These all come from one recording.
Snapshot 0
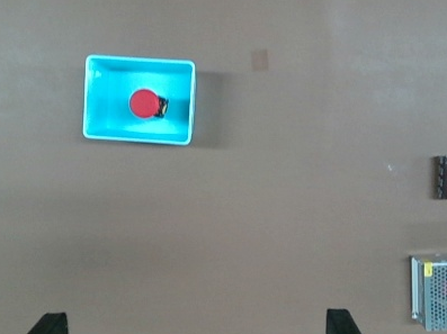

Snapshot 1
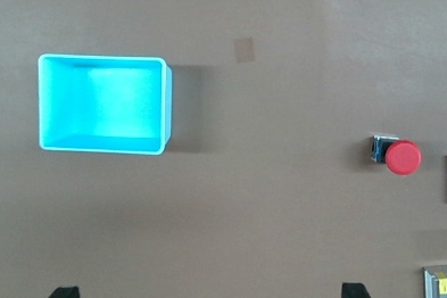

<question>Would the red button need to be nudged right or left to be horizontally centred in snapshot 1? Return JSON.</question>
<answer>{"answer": "left"}</answer>
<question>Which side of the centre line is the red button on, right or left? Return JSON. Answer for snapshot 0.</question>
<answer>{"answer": "left"}</answer>
